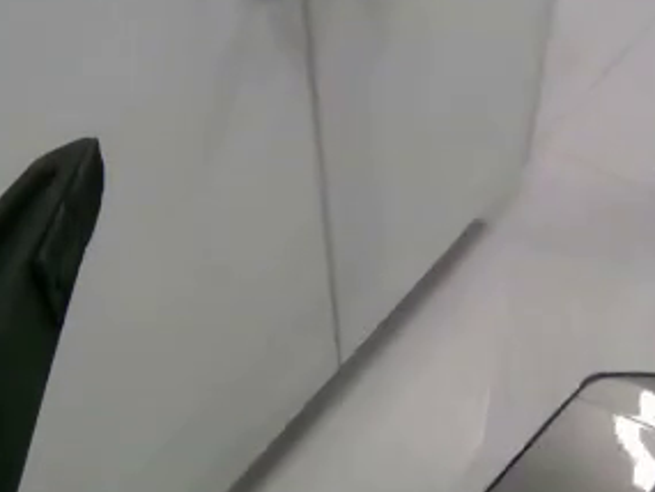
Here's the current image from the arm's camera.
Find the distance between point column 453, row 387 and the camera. 918 millimetres, roughly.
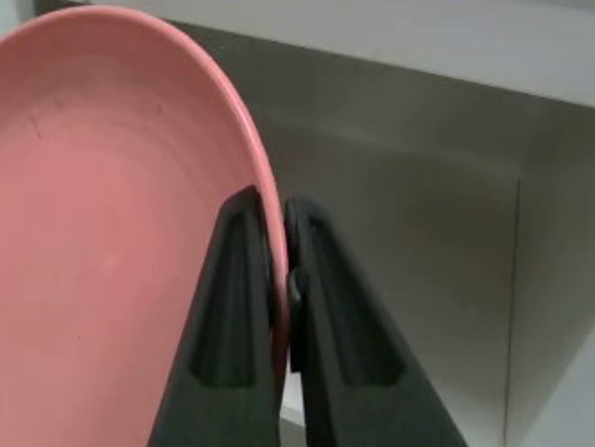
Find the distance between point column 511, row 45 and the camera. 246 millimetres, roughly.
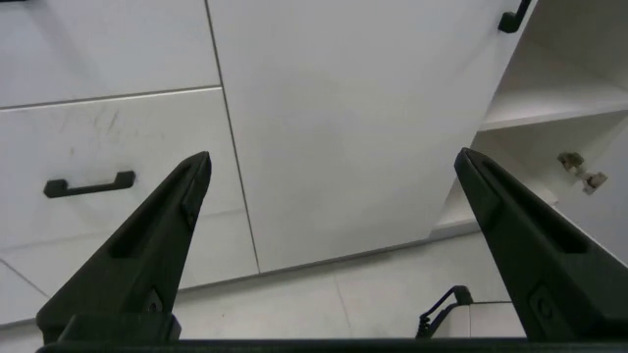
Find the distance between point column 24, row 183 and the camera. 404 millimetres, roughly.
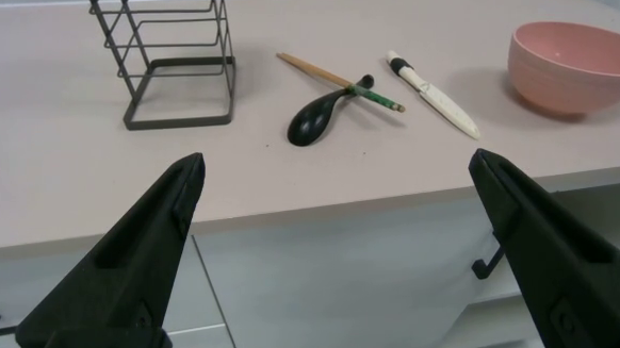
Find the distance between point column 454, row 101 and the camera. 438 millimetres, roughly.
